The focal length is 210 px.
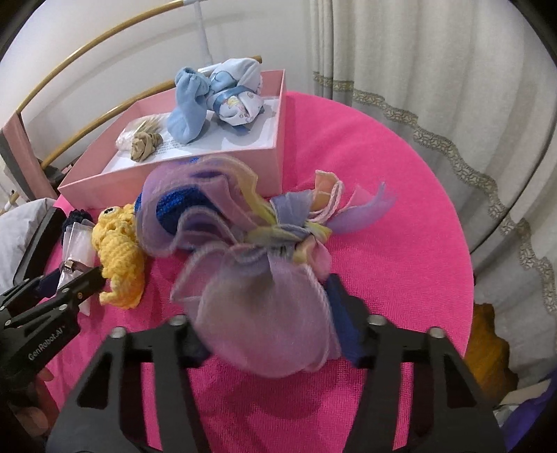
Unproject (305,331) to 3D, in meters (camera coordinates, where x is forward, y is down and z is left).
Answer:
(0.085, 0.046, -0.013)

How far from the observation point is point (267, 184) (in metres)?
0.158

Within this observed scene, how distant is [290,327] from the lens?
86 millimetres

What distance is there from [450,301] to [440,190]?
0.109m

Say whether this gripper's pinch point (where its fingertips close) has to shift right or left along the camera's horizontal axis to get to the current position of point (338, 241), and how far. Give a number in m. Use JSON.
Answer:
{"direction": "right", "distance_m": 0.041}

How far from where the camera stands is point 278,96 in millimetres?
302

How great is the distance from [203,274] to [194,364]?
0.143ft

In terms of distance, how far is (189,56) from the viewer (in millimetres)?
945

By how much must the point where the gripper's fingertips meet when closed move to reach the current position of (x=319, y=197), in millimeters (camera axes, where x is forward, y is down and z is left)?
(2, -53, -26)

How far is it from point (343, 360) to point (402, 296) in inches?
2.10

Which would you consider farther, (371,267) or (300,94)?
(300,94)

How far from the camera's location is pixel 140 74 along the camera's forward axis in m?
0.893

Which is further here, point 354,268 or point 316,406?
point 354,268

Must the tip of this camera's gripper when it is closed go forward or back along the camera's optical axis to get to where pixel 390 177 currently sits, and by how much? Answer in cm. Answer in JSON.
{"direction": "forward", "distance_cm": 4.4}

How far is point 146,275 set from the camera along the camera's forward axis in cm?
13.9

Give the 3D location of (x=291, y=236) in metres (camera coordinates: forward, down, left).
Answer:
(0.109, 0.006, -0.008)

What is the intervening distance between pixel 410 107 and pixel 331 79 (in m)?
0.560

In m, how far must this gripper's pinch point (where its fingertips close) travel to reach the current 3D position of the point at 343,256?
0.046

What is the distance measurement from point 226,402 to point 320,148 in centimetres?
22.3

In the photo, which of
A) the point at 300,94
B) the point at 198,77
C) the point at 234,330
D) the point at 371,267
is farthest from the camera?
the point at 300,94

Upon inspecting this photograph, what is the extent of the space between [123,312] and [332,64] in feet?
4.676

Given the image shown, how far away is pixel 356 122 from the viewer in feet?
0.776

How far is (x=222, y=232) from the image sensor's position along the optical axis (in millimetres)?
107

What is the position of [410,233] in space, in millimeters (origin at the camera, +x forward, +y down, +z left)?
(138, 6, -100)

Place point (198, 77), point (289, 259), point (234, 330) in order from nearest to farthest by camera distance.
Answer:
point (234, 330) < point (289, 259) < point (198, 77)

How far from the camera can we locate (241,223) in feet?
0.357

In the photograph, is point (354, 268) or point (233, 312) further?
point (354, 268)
